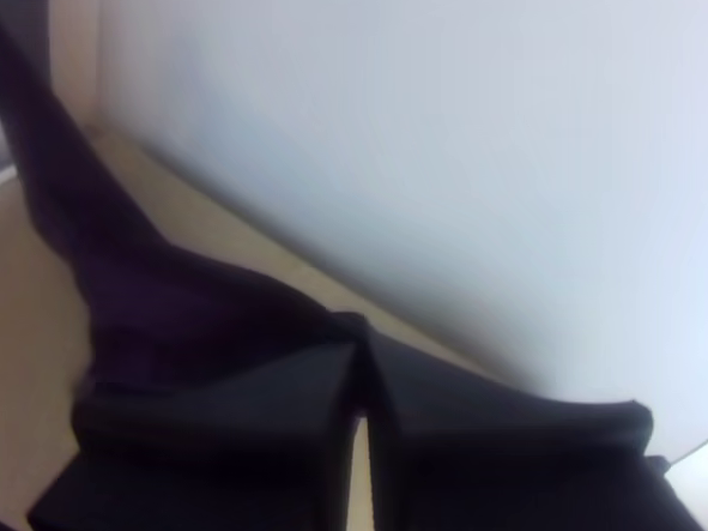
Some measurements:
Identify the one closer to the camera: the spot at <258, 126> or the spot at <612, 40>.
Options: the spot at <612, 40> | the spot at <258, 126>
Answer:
the spot at <612, 40>
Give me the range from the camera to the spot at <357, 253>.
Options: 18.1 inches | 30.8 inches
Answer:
30.8 inches
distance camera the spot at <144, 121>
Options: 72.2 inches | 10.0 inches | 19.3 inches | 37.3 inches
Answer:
37.3 inches
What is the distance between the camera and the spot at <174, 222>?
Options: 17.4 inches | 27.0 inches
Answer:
27.0 inches
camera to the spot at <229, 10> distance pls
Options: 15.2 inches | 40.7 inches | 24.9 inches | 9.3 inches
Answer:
24.9 inches
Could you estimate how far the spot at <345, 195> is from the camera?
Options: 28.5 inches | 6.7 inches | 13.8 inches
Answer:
28.5 inches
